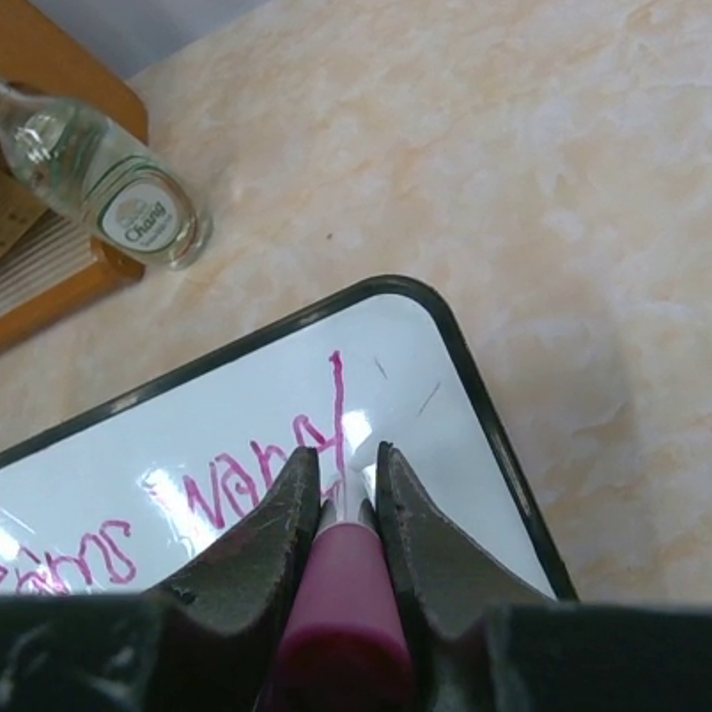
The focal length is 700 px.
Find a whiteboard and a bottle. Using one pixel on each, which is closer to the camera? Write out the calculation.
Whiteboard: pixel (117, 495), depth ≈ 24.3 cm
Bottle: pixel (78, 162), depth ≈ 39.7 cm
Depths: 24.3 < 39.7
Answer: whiteboard
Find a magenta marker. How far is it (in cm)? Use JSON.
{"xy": [339, 693], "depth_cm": 7.2}
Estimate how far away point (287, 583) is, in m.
0.09
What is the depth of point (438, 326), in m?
0.20
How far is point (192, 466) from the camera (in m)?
0.23
